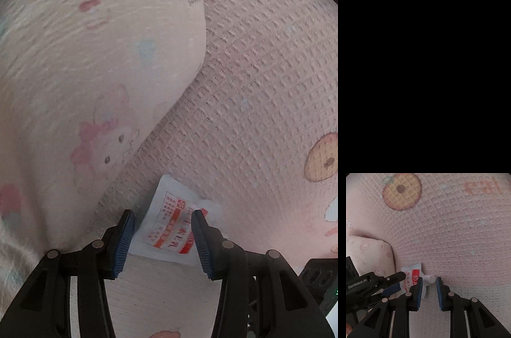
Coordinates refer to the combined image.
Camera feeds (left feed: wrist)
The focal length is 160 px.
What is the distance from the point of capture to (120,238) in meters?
0.077

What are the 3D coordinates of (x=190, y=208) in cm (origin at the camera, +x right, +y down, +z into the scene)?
(1.6, 3.0, 11.9)

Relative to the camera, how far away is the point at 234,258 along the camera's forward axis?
0.199 ft

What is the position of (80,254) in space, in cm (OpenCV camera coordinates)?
(-4.2, 4.0, 6.0)

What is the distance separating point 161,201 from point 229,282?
0.073 metres

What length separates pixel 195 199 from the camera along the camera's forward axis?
4.80 inches

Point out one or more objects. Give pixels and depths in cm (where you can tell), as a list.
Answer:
- pillow (70, 109)
- waffle blanket (260, 109)
- white sachet (171, 223): 11.6 cm
- dark block (325, 276)

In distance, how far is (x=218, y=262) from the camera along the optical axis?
0.201ft

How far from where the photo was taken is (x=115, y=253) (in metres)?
0.065

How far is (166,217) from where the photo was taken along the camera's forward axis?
114 millimetres

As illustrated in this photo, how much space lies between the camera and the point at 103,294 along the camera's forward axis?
43 millimetres

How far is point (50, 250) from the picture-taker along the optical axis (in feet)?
0.194

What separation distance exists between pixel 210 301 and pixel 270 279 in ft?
0.563

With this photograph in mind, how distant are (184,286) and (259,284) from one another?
0.118m
